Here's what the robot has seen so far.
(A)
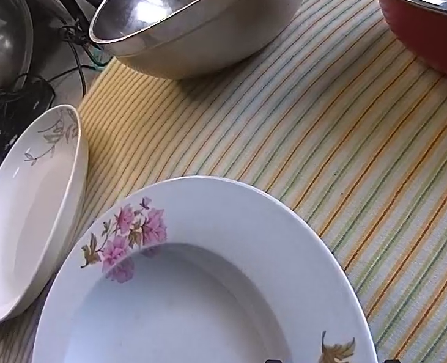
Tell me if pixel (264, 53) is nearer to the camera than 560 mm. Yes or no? yes
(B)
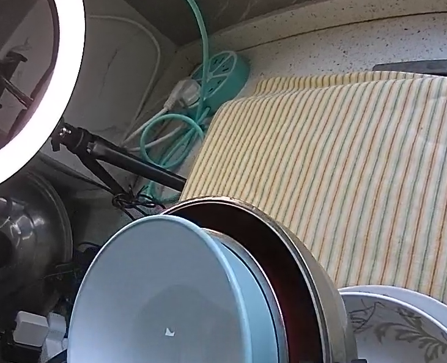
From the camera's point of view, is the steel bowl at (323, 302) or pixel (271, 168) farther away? pixel (271, 168)
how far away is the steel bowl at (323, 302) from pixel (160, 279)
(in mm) 77 mm
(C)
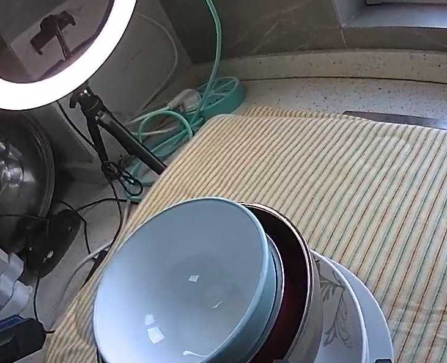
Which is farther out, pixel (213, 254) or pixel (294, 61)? pixel (294, 61)
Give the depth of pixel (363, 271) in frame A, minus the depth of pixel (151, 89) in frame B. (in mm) -523 mm
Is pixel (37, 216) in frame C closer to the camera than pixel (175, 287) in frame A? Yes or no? no
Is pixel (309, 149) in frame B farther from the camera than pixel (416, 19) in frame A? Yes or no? yes
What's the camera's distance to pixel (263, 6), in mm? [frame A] 187 mm
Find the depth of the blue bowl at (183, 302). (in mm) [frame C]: 205 mm
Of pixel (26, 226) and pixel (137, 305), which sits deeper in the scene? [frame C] pixel (26, 226)
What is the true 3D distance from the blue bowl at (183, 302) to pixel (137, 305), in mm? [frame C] 28 mm
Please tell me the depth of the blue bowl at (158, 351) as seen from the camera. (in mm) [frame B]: 162 mm
